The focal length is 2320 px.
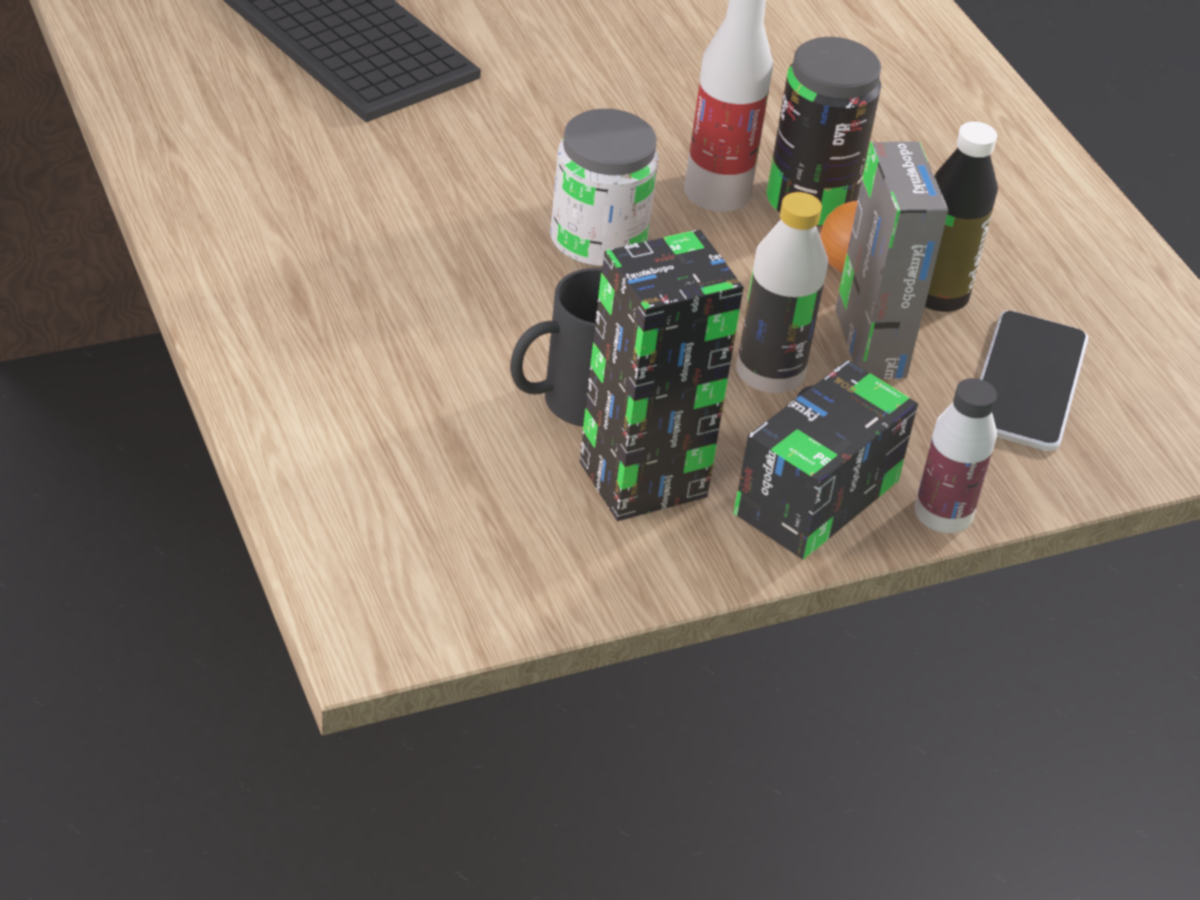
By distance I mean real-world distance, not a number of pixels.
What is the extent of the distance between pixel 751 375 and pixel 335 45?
55.4 centimetres

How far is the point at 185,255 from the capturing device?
192.9cm

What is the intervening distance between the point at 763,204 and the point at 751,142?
2.95 inches

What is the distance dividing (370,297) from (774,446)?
1.313 feet

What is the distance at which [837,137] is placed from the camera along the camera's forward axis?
1.964 metres

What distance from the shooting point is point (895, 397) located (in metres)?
1.753

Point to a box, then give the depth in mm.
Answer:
[659,372], 1654 mm

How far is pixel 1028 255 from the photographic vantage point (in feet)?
6.672

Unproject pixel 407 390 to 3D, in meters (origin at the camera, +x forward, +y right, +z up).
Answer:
(1.833, -0.152, 0.047)

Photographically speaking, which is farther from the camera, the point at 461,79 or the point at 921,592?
the point at 921,592

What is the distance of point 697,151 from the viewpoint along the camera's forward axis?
2.011 meters

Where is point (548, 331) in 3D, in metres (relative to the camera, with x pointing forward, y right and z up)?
(1.768, -0.039, 0.090)

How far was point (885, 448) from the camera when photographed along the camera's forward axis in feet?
5.732

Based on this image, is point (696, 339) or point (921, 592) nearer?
point (696, 339)

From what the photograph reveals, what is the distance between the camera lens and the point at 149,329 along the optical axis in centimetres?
326.9

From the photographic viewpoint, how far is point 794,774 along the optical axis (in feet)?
9.197

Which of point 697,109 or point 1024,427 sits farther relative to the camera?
point 697,109

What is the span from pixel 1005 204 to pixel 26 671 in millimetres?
1375
